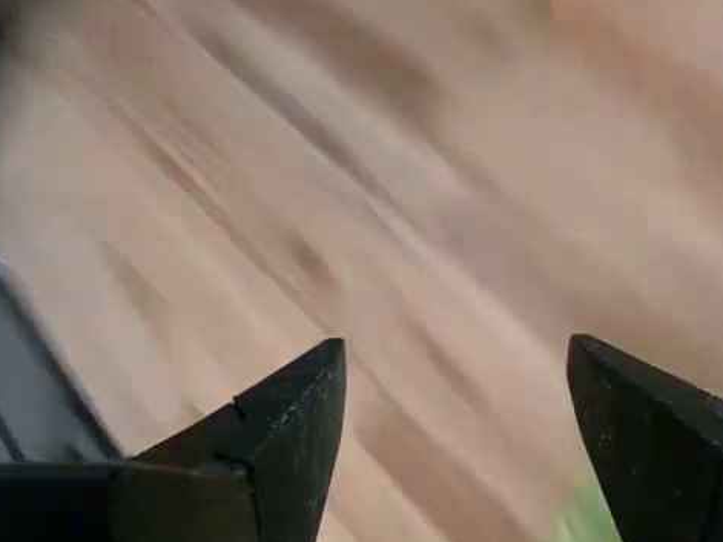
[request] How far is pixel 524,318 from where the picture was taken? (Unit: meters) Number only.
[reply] 0.282
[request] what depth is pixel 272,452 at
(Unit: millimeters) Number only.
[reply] 65
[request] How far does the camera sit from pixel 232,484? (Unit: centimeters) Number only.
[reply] 5.5
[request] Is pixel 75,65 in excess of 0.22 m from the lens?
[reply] Yep
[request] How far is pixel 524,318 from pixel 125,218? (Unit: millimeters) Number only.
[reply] 373
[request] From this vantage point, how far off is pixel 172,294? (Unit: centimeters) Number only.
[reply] 43.8
